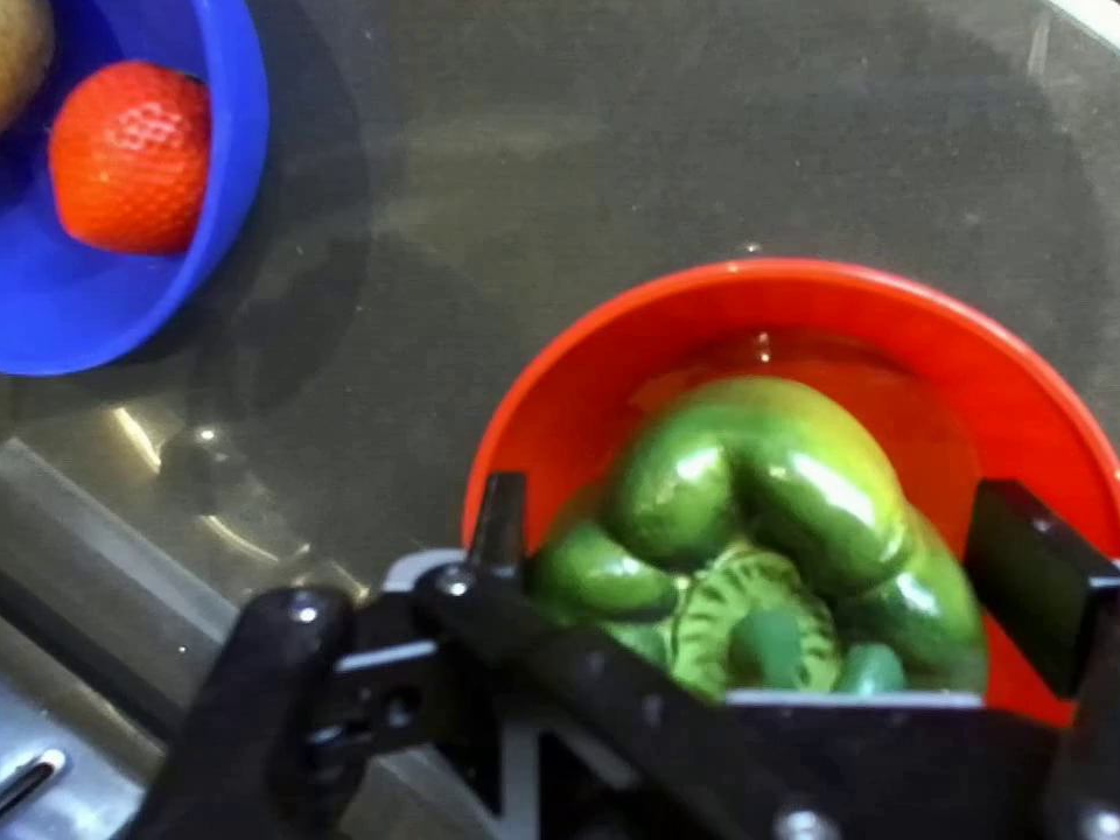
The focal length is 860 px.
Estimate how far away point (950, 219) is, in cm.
19.1
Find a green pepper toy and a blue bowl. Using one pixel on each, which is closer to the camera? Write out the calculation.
Green pepper toy: at (753, 558), depth ≈ 14.0 cm
Blue bowl: at (32, 305), depth ≈ 23.6 cm
Comparison: 14.0 < 23.6
Closer: green pepper toy
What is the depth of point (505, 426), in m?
0.19
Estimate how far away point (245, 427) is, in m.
0.26
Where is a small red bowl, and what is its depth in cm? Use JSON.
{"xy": [971, 412], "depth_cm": 19.4}
